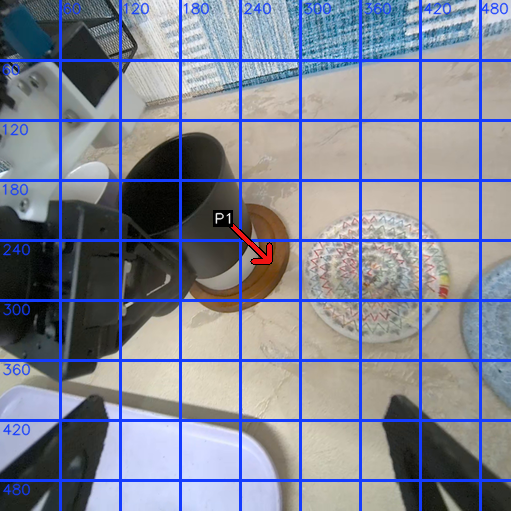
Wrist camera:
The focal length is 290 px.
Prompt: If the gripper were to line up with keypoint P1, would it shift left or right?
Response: right

